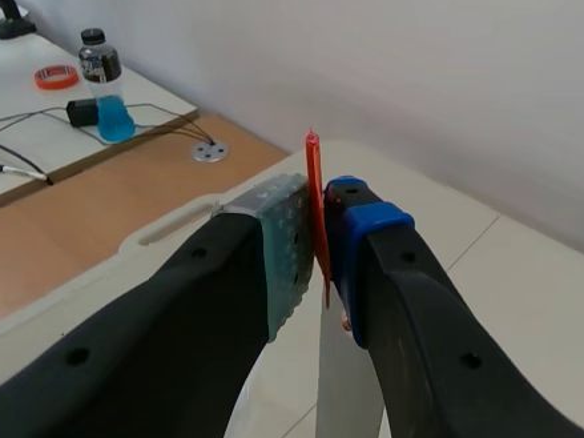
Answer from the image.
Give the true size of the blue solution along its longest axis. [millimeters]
92
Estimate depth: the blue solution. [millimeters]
1058
